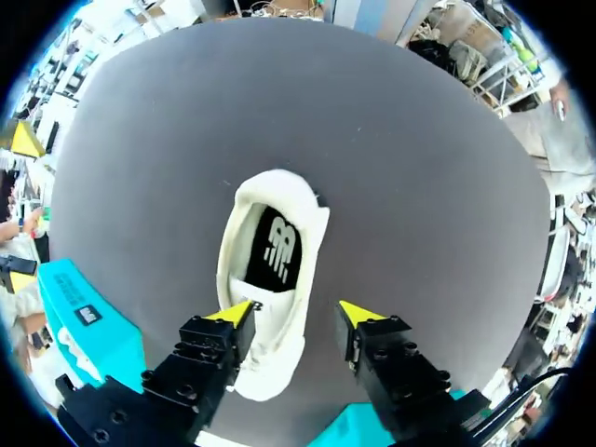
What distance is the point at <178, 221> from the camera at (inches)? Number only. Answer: 9.2
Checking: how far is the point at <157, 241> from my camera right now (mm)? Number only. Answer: 236
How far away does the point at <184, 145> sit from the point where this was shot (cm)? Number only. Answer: 22.8
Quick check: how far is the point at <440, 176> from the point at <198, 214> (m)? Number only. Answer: 0.335
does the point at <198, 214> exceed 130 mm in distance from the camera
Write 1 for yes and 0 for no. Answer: 1
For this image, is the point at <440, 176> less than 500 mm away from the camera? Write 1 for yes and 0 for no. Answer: 1
